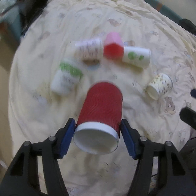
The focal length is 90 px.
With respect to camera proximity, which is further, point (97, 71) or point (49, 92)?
point (97, 71)

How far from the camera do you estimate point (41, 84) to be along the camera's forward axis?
0.695 feet

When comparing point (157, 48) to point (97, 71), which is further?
point (157, 48)

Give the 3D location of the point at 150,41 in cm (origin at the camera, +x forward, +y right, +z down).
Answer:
(32.2, 24.5, -26.0)

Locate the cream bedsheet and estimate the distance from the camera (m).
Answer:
(126, 165), 0.183 m

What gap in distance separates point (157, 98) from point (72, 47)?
12.34 inches

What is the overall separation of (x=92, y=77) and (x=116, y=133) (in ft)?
0.635

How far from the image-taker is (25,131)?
0.158 m

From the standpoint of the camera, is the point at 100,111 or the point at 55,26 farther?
the point at 55,26

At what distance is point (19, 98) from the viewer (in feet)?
0.577

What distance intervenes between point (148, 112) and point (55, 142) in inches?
9.97

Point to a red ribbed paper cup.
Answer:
(103, 105)

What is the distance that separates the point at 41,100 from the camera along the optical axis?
0.206 meters

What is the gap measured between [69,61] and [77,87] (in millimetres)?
73

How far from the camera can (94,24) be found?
0.323 metres

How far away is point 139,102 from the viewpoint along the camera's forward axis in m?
0.246

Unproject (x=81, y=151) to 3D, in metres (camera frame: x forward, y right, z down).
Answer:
(0.185, -0.037, 0.122)

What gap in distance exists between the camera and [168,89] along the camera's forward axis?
0.220 metres

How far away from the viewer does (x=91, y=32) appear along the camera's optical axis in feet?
1.003
